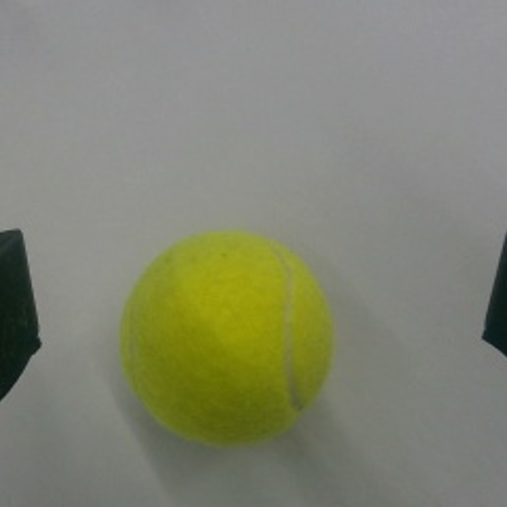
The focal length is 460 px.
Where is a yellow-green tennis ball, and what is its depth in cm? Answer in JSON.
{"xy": [227, 332], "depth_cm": 11.7}
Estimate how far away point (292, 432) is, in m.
0.165
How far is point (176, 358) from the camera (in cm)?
11.9
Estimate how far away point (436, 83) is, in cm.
24.6
